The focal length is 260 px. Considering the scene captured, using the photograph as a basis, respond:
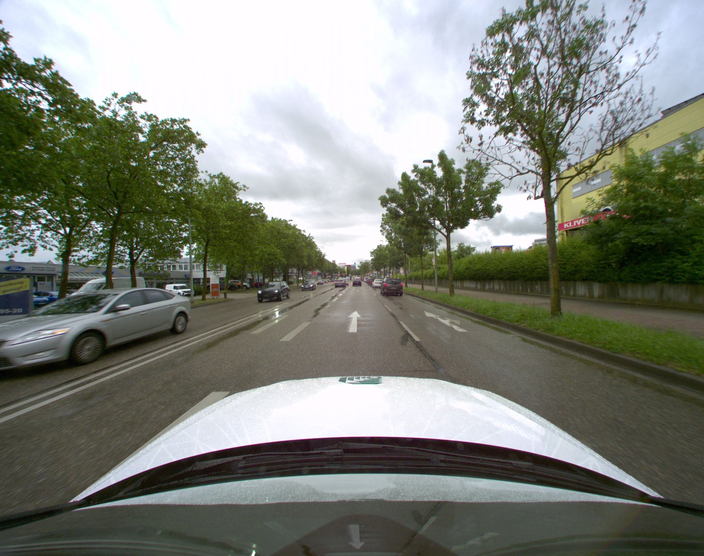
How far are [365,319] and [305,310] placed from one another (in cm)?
408

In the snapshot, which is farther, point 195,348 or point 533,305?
point 533,305

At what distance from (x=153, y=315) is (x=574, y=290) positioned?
18323mm

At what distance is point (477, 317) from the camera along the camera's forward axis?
10.4m

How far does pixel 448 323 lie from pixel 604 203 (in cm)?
889

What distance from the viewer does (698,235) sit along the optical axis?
349 inches

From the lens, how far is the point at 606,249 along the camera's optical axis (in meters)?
11.0

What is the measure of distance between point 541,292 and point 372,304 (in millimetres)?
10651

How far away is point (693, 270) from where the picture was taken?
8.70m

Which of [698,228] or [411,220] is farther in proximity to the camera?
[411,220]

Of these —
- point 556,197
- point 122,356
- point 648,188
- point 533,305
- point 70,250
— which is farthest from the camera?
point 70,250

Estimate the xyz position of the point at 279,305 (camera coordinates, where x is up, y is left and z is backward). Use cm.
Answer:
(-175, 477, -1629)

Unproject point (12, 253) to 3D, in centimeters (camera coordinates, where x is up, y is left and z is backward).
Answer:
(149, 2281, -1742)

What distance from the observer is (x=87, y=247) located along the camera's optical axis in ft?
75.8

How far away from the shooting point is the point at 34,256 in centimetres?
1856

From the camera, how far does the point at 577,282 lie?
45.2 ft

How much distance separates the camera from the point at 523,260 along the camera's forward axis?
17.6 m

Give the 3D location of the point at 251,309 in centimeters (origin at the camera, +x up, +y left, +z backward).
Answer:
(-181, 585, -1463)

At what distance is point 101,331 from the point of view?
5586mm

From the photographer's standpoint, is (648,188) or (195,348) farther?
(648,188)

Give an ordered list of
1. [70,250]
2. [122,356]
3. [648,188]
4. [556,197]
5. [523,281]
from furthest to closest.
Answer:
1. [70,250]
2. [523,281]
3. [648,188]
4. [556,197]
5. [122,356]

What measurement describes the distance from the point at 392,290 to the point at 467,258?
9.62 metres

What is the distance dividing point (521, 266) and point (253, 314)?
16952 mm
